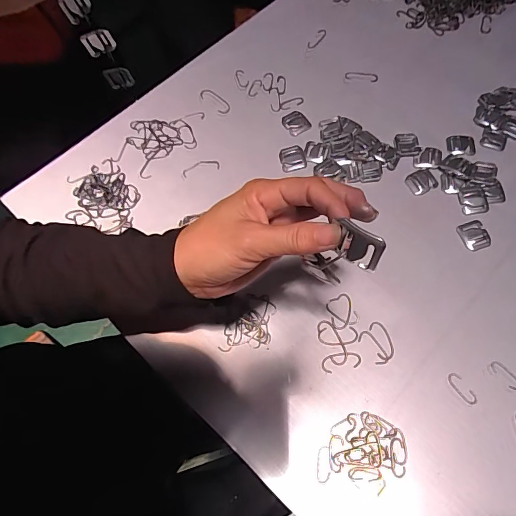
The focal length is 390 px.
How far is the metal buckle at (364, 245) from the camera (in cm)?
22.6
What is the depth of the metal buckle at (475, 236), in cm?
44.9
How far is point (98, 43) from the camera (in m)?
0.482
